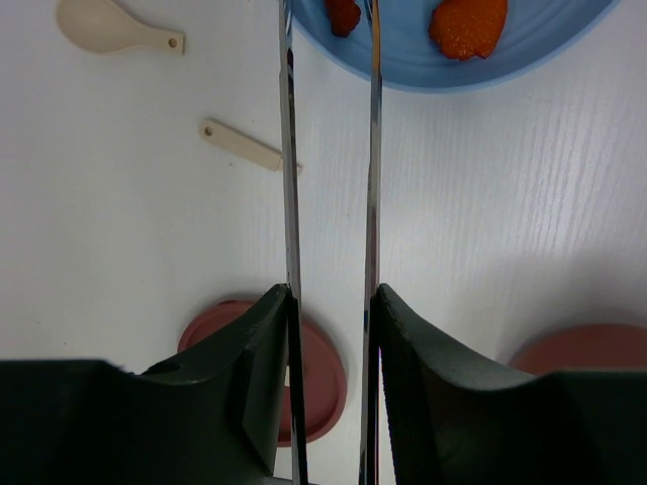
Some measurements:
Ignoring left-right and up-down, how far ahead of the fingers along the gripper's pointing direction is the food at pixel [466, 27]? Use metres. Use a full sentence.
The gripper's remaining advance to be level with the food at pixel [466, 27] is 0.135 m.
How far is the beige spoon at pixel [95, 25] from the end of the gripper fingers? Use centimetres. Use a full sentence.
The Euclidean distance from the gripper fingertips to the beige spoon at pixel [95, 25] is 22.7 cm.
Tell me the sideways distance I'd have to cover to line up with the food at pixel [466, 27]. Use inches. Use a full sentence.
Lining my fingers up with the food at pixel [466, 27] takes a sideways move of 2.7 in to the right.
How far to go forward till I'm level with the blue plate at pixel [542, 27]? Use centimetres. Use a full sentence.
The along-axis distance from the fingertips to the blue plate at pixel [542, 27] works out to 13.5 cm.
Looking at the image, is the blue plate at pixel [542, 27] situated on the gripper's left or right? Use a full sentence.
To line up with the blue plate at pixel [542, 27], the gripper must shift right.
